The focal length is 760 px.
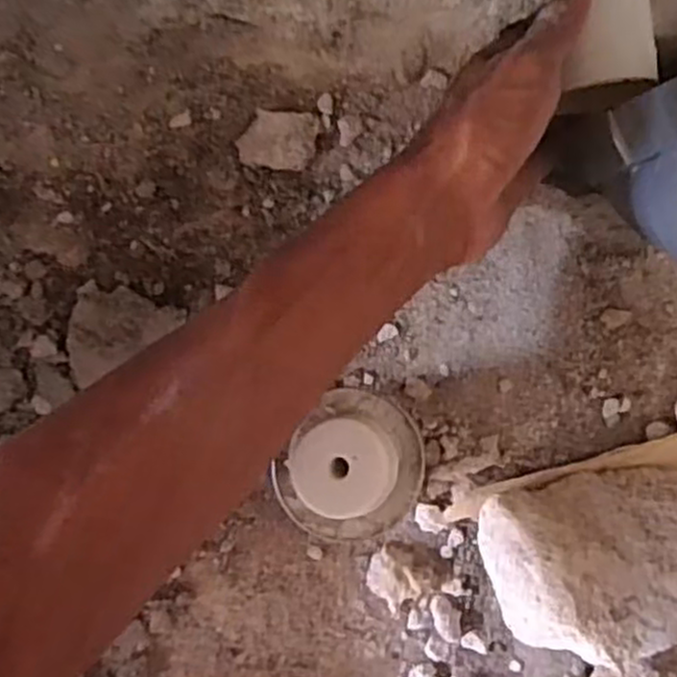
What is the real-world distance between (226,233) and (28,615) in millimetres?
216

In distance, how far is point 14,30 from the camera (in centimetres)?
36.0

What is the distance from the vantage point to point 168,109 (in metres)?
0.38

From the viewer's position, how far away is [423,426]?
16.21 inches

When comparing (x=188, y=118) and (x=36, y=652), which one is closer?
(x=36, y=652)

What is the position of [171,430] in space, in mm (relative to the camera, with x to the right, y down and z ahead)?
(-53, 29, 254)

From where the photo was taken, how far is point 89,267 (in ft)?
1.35

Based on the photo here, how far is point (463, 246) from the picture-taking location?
31.7cm

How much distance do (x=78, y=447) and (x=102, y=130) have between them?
0.20 m

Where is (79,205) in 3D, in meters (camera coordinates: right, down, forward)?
(-0.131, -0.069, 0.399)

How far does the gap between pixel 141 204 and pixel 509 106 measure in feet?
0.65

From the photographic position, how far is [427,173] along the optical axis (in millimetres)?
294

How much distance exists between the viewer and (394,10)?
13.26 inches

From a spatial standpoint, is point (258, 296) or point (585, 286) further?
point (585, 286)

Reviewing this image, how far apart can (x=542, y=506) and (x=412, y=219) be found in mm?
173

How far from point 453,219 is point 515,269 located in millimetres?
109

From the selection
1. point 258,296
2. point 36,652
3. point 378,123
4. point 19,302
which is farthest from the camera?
point 19,302

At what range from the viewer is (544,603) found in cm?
36.6

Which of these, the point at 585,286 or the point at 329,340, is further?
the point at 585,286

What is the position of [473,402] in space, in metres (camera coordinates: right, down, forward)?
(0.075, 0.034, 0.413)

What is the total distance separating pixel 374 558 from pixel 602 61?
0.929 ft

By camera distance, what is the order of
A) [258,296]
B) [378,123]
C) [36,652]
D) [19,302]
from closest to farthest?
[36,652] → [258,296] → [378,123] → [19,302]

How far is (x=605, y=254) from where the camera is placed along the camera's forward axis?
0.39m
